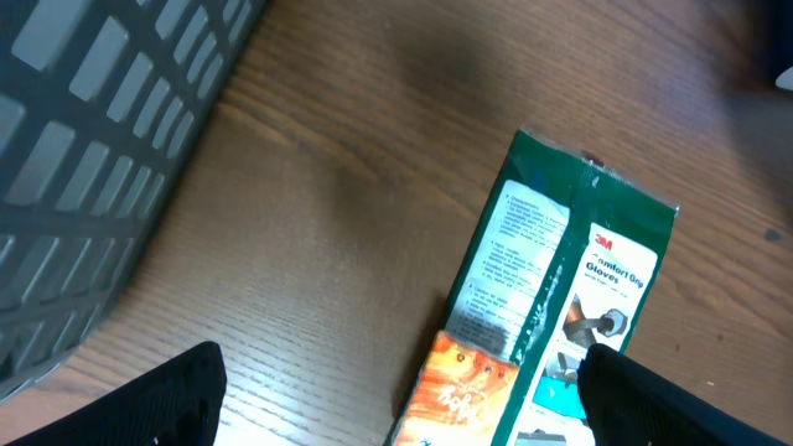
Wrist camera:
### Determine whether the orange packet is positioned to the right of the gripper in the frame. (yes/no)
yes

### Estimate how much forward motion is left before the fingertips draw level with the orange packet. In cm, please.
10.0

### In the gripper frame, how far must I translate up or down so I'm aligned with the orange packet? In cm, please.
down: 11.2

